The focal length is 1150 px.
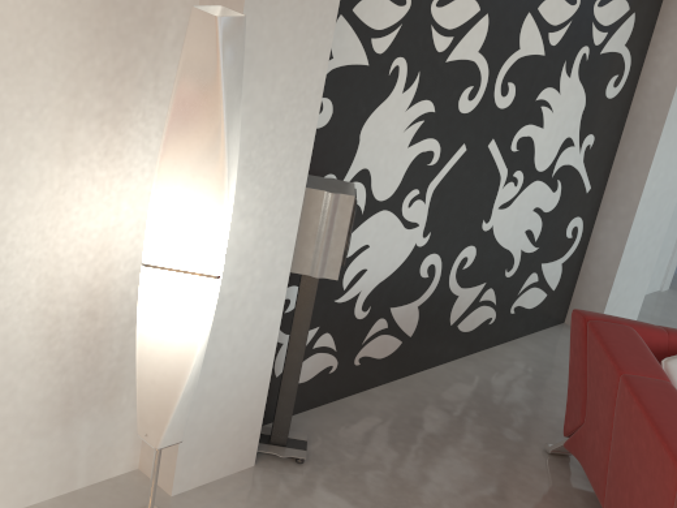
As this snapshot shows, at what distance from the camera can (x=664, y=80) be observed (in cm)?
558

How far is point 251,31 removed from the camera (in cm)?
348

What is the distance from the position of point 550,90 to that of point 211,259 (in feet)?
7.76

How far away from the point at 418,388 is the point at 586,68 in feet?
5.34

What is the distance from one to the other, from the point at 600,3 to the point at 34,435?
3.07 m

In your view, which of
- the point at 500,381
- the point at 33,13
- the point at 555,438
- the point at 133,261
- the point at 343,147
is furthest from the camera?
the point at 500,381

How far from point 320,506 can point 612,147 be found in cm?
256

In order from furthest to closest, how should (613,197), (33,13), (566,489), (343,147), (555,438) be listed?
(613,197) → (555,438) → (566,489) → (343,147) → (33,13)

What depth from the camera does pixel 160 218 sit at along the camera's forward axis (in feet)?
10.7

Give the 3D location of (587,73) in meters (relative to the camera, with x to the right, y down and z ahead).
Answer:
(1.13, -0.81, 5.32)

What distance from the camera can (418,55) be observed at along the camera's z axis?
440cm

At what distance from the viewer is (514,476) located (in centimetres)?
465

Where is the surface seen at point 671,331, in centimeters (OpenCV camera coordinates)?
(129, 30, 448)

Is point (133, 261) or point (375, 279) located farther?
point (375, 279)

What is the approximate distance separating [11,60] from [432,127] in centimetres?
195

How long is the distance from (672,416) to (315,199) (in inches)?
54.9

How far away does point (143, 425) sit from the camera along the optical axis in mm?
3609

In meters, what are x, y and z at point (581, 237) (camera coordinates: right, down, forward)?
(1.23, -0.08, 5.92)

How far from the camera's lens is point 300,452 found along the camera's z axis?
174 inches

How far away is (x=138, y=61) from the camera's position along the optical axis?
11.4ft

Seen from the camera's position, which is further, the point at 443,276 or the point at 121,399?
the point at 443,276

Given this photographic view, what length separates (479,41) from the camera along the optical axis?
4642mm

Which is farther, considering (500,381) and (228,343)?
(500,381)
